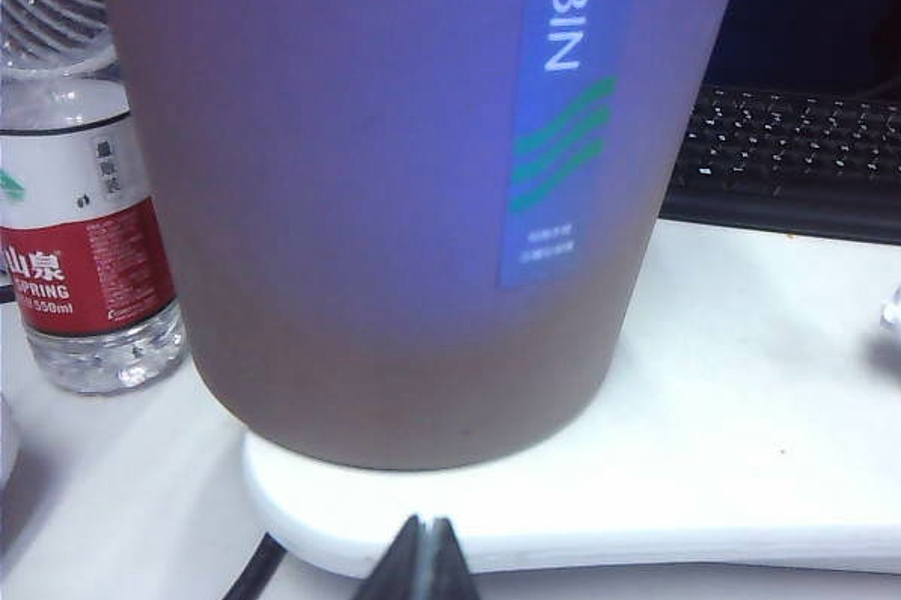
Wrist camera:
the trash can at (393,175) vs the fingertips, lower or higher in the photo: higher
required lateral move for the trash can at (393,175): left
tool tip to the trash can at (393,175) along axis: 82 millimetres
